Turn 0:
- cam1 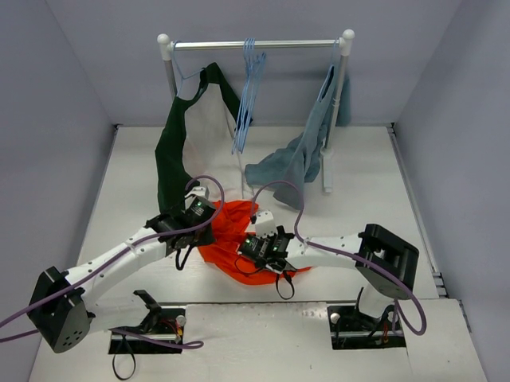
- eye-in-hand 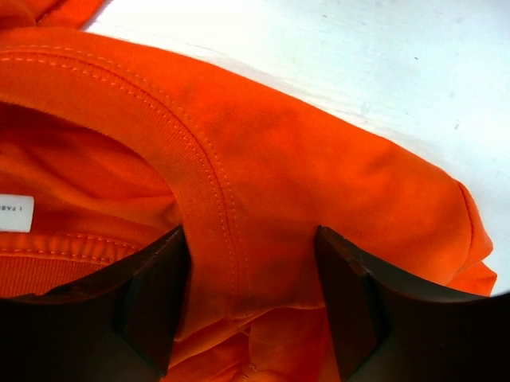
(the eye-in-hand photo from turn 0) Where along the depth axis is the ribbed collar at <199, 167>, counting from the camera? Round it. 11 cm
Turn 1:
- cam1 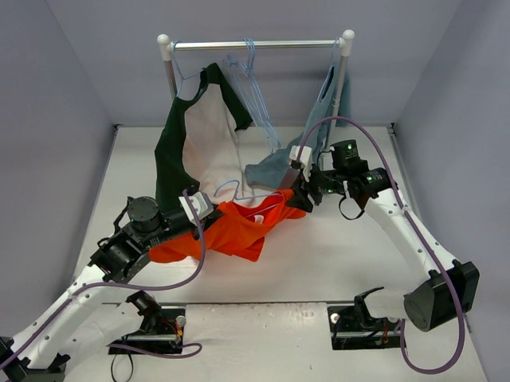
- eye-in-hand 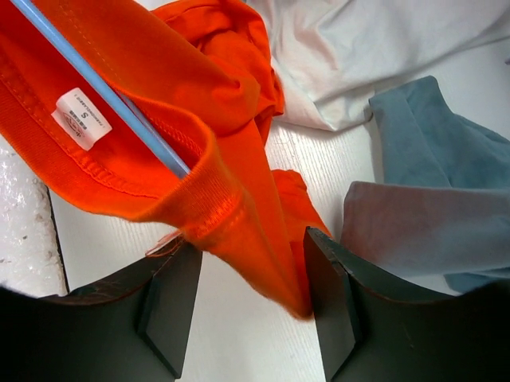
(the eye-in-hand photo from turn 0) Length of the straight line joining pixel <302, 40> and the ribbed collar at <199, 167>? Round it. 8 cm
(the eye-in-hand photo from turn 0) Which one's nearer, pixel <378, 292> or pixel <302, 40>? pixel <378, 292>
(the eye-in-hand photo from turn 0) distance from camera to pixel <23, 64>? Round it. 10 cm
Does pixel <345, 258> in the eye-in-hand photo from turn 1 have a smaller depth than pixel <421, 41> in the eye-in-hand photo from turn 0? yes
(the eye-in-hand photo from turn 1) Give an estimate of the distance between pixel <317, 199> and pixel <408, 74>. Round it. 20 cm
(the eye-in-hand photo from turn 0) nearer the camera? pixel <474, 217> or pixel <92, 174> pixel <92, 174>
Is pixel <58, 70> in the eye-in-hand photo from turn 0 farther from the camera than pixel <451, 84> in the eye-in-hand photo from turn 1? no
